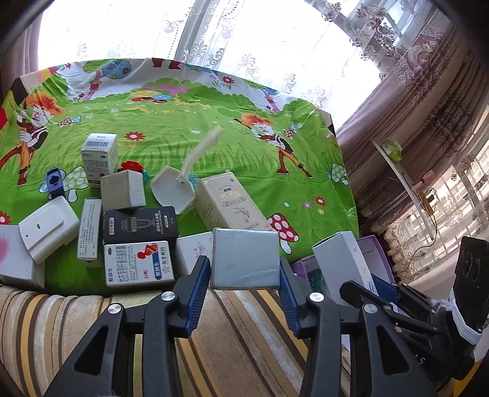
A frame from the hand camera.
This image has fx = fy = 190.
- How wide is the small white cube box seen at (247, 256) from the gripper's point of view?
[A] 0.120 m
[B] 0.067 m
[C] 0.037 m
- [C] 0.037 m
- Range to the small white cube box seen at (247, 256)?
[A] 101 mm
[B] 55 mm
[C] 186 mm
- [A] 101 mm
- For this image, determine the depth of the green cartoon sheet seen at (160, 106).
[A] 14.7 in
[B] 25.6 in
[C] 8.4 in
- [A] 14.7 in
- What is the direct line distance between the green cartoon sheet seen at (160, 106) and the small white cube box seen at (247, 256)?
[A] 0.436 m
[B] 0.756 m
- [A] 0.436 m
